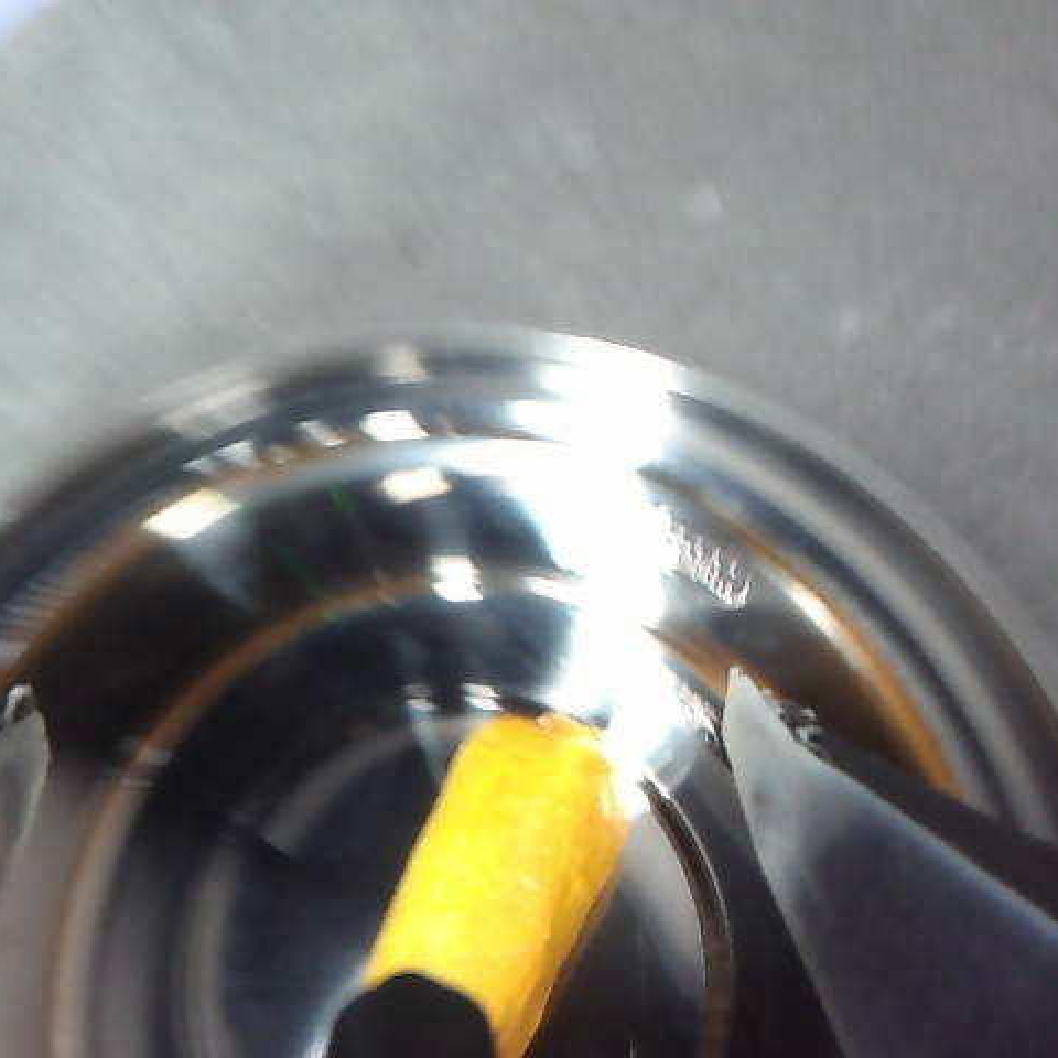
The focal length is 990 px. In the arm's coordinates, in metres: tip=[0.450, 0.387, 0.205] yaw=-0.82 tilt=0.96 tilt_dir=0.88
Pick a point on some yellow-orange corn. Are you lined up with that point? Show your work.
Yellow-orange corn: pixel (508, 860)
Going straight down, the gripper lands at: (465, 884)
Error right in the picture: about 0.010 m
Error up in the picture: about 0.005 m
Picture right, in the arm's axes = (cos(yaw), sin(yaw)) = (cos(-0.82), sin(-0.82)) = (0.682, -0.731)
Picture up, in the arm's axes = (-sin(yaw), cos(yaw)) = (0.731, 0.682)
Move = error right * picture right + error up * picture up = 0.010 * (0.682, -0.731) + 0.005 * (0.731, 0.682) = (0.010, -0.004) m
Target = tip + move = (0.450, 0.387) + (0.010, -0.004) = (0.460, 0.383) m
Distance to move = sqrt(0.010^2 + (-0.004)^2) = 0.011 m
Lined up (within 0.02 m)? 0.011 < 0.02, so yes
